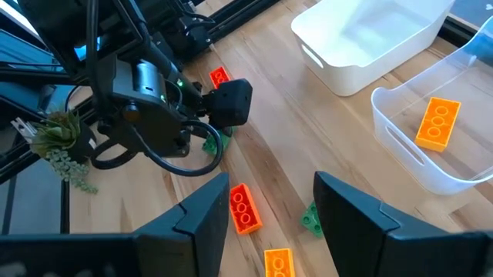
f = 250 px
Input: How far off are the gripper fingertips from the green block at (310, 221)?
A: 0.230 m
B: 0.335 m
Output: A
Input: depth of the orange block at (432, 138)
A: 1.118 m
B: 0.306 m
C: 0.726 m
D: 0.471 m
Output: B
Input: How far must the arm move sideways so the gripper is aligned with the orange block at (432, 138)?
A: left by 0.215 m
B: right by 0.215 m
Output: B
